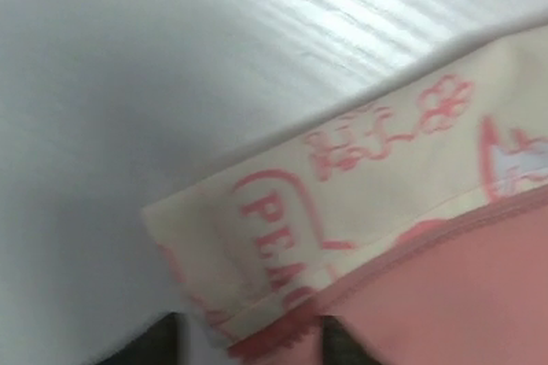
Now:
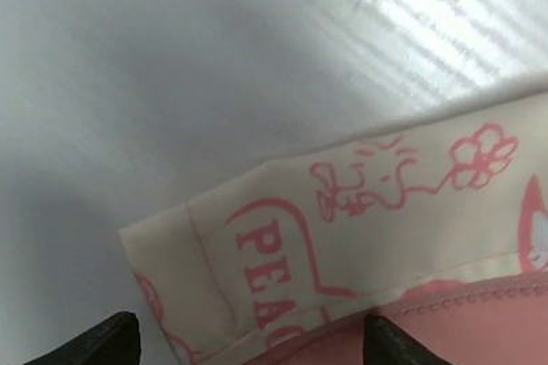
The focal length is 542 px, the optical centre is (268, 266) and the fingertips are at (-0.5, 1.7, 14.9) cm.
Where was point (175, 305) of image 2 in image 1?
[193, 269]
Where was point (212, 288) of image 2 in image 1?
[223, 256]
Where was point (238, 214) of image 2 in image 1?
[240, 186]
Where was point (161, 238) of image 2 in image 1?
[176, 211]
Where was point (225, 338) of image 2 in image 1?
[243, 301]
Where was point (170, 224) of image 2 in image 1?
[184, 199]
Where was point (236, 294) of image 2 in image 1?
[248, 261]
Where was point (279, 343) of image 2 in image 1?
[296, 305]
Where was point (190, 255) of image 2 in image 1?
[203, 225]
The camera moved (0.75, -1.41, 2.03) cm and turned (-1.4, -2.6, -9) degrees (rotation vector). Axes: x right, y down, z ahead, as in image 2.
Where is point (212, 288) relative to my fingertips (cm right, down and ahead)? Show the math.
In image 1: (223, 256)
Lens distortion: small
Corrected for the turn = (223, 256) rotated by (1.4, 2.6, 9) degrees = (251, 238)
Disparity in y = 238 - 288 = -50 px
Pixels from centre = 238 - 266 = -28 px
Depth = (focal length · move down - pixels from centre · move ahead) / disparity = (542 · (-1.41) - (-28) · 2.03) / (-50) = (-764.22 - (-56.84)) / (-50) = -707.38 / (-50) = 14.1 cm
Right of the camera = (x - centre x) · depth / focal length = (212 - 268) · 14.1 / 542 = -1.5 cm
Down from the camera = (y - centre y) · depth / focal length = (288 - 266) · 14.1 / 542 = 0.6 cm
From the fingertips = (right, down, depth) - fingertips = (-1.5, 0.6, 14.1) - (-0.5, 1.7, 14.9) = (-1.0, -1.1, -0.8) cm
Between the fingers? maybe
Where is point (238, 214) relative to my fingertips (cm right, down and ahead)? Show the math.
In image 1: (240, 186)
Lens distortion: small
Corrected for the turn = (240, 186) rotated by (1.4, 2.6, 9) degrees = (278, 171)
Disparity in y = 171 - 214 = -43 px
Pixels from centre = 171 - 266 = -95 px
Depth = (focal length · move down - pixels from centre · move ahead) / disparity = (542 · (-1.41) - (-95) · 2.03) / (-43) = (-764.22 - (-192.85)) / (-43) = -571.37 / (-43) = 13.3 cm
Right of the camera = (x - centre x) · depth / focal length = (238 - 268) · 13.3 / 542 = -0.7 cm
Down from the camera = (y - centre y) · depth / focal length = (214 - 266) · 13.3 / 542 = -1.3 cm
From the fingertips = (right, down, depth) - fingertips = (-0.7, -1.3, 13.3) - (-0.5, 1.7, 14.9) = (-0.2, -3.0, -1.6) cm
Between the fingers? no
